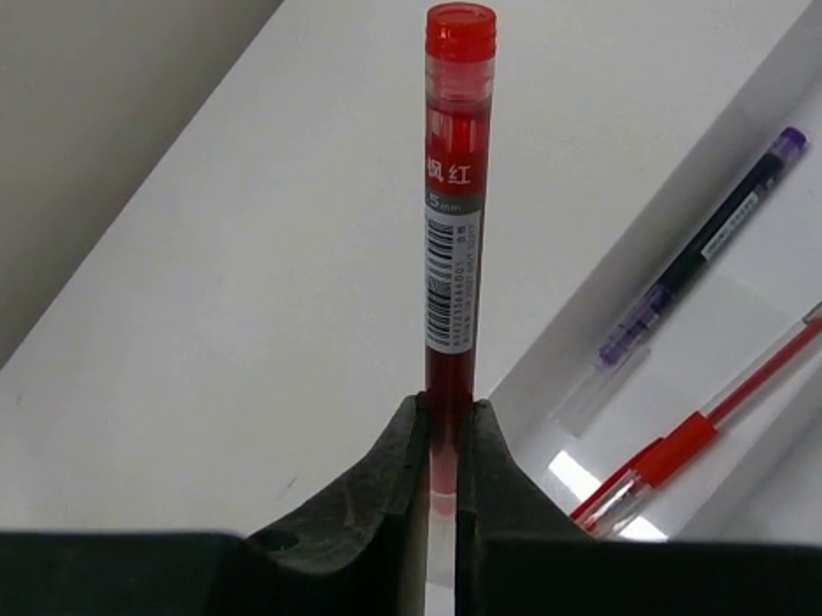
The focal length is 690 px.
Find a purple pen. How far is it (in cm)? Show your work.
Pixel: (622, 350)
Edges: (564, 424), (796, 128)
Size in pixels = √((796 − 564)² + (424 − 128)²) = 376 px
Actual size ≈ 13.9 cm
Distance = focal length × actual size ÷ size in pixels = 690 × 13.9 ÷ 376 = 25.5 cm
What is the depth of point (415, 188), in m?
0.36
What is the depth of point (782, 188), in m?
0.25
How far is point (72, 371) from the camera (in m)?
0.47
